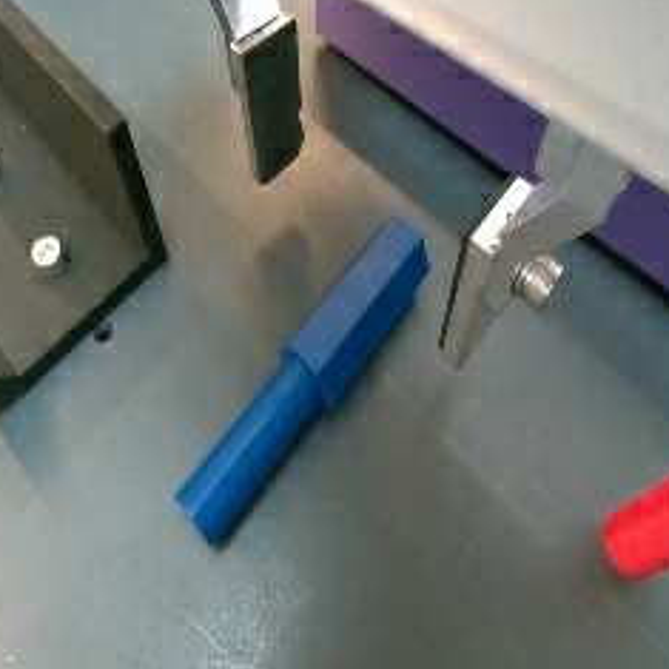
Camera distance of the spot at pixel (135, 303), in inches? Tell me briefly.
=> The spot at pixel (135, 303) has a depth from the camera of 6.3 in.
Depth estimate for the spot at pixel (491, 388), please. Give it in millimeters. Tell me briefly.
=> Measured from the camera, the spot at pixel (491, 388) is 154 mm away.
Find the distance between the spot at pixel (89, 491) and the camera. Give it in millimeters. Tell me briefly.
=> The estimated depth of the spot at pixel (89, 491) from the camera is 134 mm.
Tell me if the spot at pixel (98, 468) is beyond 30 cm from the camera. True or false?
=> false
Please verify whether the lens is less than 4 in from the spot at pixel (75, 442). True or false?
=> false
